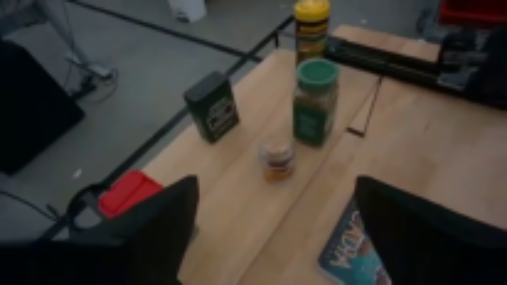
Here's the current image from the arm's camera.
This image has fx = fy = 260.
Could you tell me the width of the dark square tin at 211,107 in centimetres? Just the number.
5.9
